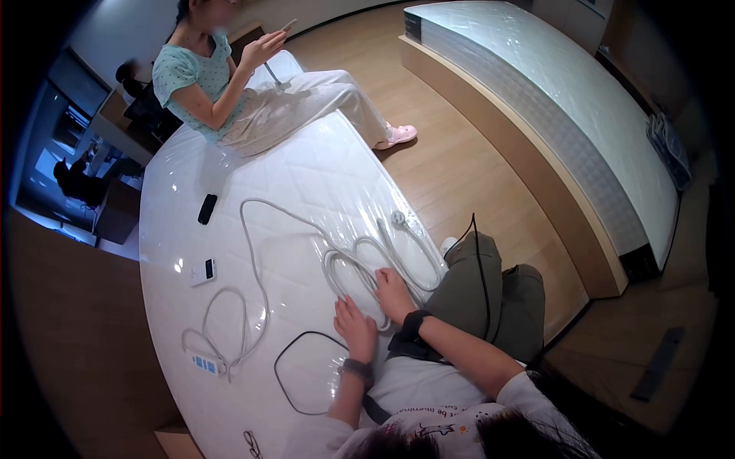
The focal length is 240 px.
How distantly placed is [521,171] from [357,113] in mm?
819

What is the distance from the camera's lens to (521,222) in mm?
927

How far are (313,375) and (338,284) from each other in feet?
0.87

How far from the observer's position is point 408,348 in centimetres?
40.8

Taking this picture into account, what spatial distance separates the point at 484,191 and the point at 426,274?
28.28 inches

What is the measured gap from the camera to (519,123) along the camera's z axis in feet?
2.66

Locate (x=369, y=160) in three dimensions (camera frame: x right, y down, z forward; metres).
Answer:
(0.008, -0.219, 0.632)

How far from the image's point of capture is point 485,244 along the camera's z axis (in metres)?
0.47

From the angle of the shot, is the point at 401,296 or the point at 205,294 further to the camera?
the point at 205,294

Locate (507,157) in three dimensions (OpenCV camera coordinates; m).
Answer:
(0.721, -0.412, 0.992)

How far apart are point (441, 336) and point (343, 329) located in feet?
0.72

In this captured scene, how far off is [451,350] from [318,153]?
615mm

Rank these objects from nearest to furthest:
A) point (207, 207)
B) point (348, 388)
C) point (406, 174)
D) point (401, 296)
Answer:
point (348, 388)
point (401, 296)
point (207, 207)
point (406, 174)

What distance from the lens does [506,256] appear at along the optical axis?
36.36 inches

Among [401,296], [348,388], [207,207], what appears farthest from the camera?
[207,207]

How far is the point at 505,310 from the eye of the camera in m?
0.46

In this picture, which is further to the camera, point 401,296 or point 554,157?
point 554,157

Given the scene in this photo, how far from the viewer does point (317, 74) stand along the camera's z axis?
73.6 cm

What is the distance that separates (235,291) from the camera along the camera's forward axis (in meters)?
0.59

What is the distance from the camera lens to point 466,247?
0.50 meters

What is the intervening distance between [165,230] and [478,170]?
1.50 metres

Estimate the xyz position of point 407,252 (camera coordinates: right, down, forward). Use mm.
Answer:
(97, 32, 542)

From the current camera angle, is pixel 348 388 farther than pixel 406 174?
No
